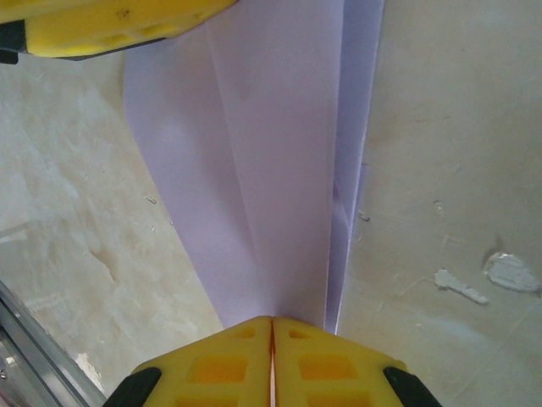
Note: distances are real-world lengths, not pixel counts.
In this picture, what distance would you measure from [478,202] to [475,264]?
13 mm

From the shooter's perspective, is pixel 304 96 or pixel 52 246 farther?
pixel 52 246

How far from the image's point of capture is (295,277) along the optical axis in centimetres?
9.4

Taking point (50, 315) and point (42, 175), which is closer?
point (42, 175)

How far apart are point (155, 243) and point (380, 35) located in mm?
107

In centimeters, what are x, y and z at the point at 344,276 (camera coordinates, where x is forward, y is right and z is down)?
(8.6, 1.9, 1.8)

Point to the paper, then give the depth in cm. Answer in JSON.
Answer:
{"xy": [271, 153], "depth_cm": 9.3}

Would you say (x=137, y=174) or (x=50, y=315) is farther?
(x=50, y=315)

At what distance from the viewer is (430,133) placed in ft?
0.226

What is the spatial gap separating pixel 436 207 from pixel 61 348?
24.0 centimetres

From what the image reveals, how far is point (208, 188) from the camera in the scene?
110 mm

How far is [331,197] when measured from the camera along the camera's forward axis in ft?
0.277

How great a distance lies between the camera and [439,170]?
0.069m

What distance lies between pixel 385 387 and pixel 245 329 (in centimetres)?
3.6

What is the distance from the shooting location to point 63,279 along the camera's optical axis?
0.639 ft

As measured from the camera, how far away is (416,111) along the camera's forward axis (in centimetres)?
7.0

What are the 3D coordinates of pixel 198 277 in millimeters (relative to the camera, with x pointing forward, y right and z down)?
(121, -26, 26)

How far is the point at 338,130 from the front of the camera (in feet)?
0.264
